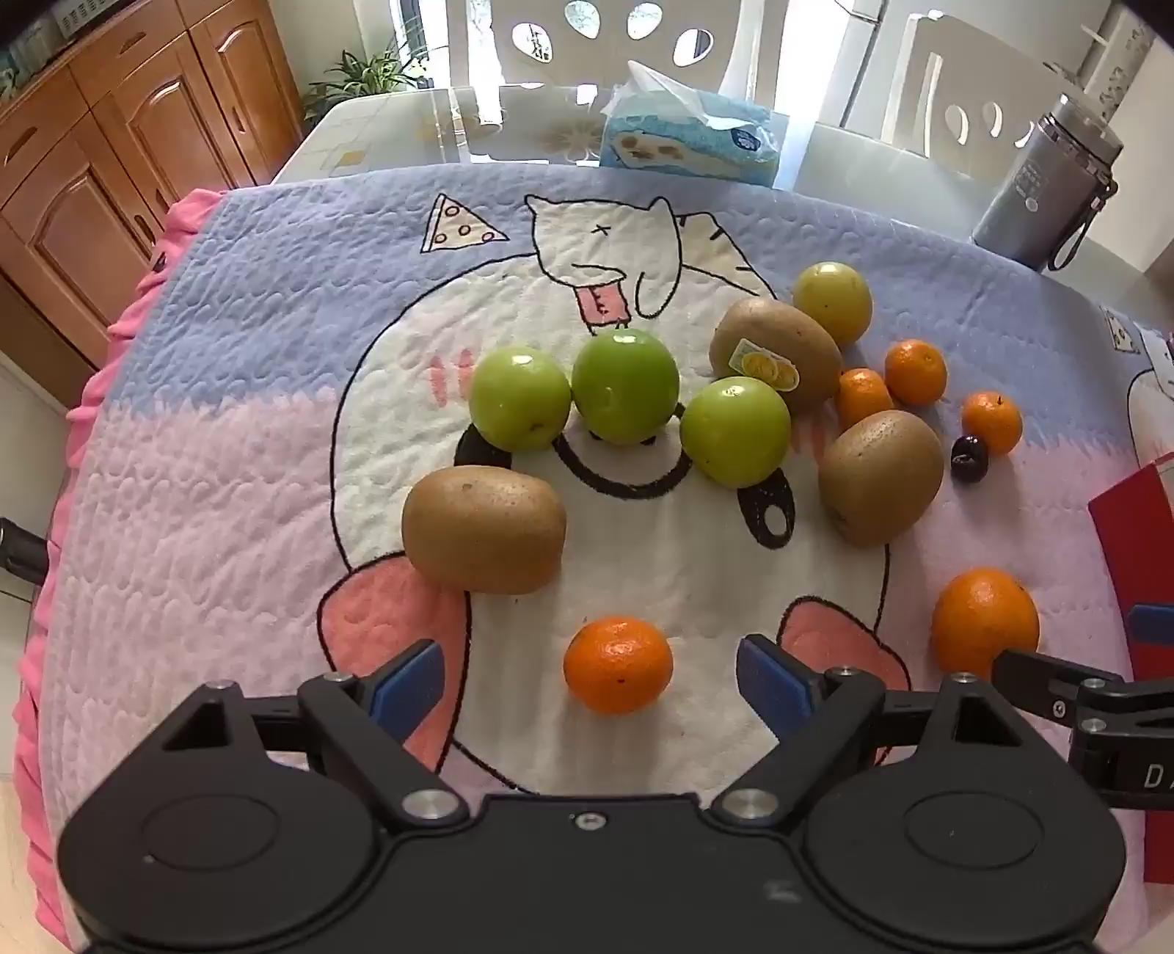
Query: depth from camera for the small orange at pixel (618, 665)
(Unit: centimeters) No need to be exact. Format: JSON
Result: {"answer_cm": 19}
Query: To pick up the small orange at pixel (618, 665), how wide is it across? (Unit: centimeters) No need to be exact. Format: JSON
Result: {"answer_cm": 4}
